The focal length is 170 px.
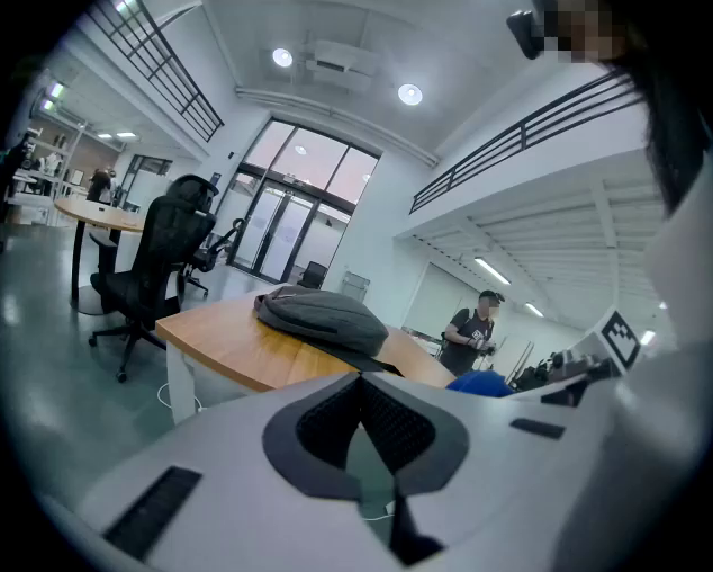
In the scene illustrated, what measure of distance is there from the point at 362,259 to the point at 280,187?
2.957 meters

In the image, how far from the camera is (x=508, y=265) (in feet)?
8.491

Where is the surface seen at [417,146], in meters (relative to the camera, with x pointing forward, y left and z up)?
(3.611, -1.605, 3.673)

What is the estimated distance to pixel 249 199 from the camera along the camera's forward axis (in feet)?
12.696

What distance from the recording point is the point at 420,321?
4572 mm

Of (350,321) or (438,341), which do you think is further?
(438,341)

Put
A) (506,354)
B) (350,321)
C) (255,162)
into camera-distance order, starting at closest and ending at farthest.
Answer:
(350,321), (255,162), (506,354)

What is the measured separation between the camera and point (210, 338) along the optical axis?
0.964 feet

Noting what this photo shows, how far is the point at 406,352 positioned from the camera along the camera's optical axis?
810 millimetres

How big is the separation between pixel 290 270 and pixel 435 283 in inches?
155.42

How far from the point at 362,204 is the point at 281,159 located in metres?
2.690

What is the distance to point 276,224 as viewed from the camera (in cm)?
405.2

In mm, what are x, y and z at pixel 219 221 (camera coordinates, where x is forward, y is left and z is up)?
(3780, 3747, 1786)

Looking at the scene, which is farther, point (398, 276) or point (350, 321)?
point (398, 276)

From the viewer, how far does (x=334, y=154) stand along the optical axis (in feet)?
13.486

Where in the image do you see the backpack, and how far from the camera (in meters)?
(321, 315), 0.491 meters

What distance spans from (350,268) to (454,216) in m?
2.578

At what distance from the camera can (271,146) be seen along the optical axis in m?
3.805
